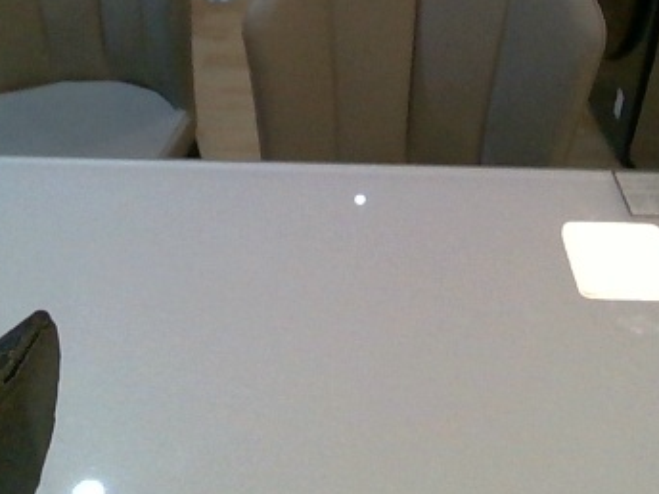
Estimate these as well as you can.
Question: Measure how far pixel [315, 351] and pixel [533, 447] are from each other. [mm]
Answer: About 170mm

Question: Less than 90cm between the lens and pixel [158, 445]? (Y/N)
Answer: Y

